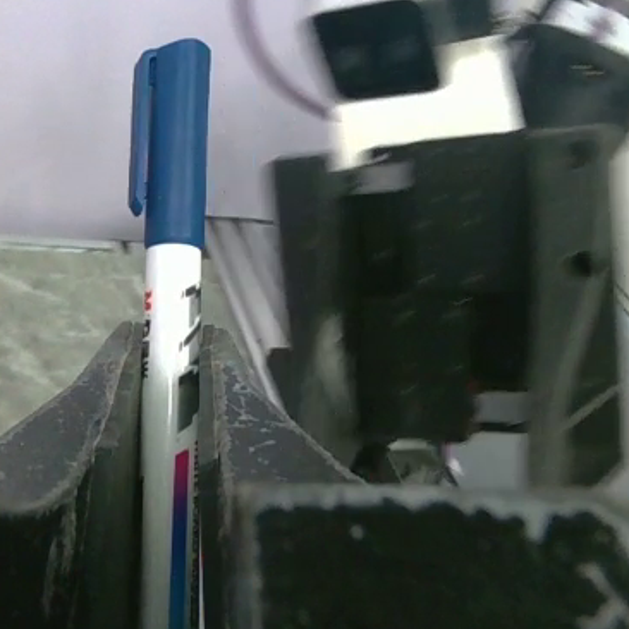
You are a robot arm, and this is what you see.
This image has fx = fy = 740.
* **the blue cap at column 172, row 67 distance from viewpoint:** 13.8 cm
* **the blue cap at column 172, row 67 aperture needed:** 1.4 cm
